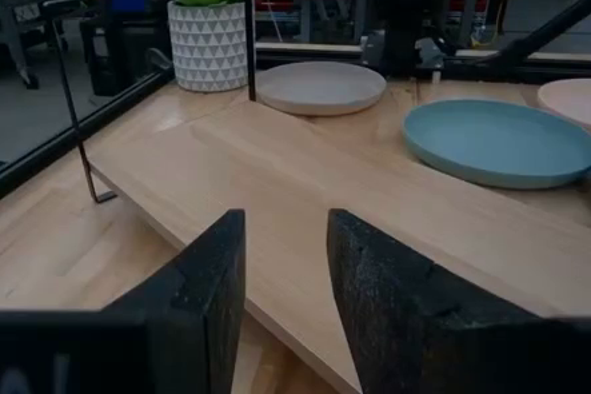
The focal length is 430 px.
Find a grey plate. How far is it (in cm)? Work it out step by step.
Pixel: (320, 87)
Endpoints: (256, 88), (386, 88)
Apparent size = 386 - 256 = 130 px
True size ~ 18.7 cm
Depth = focal length * true size / apparent size = 430 * 18.7 / 130 = 61.9 cm
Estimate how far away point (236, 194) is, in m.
0.324
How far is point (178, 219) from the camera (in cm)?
30.0
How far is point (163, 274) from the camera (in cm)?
7.1
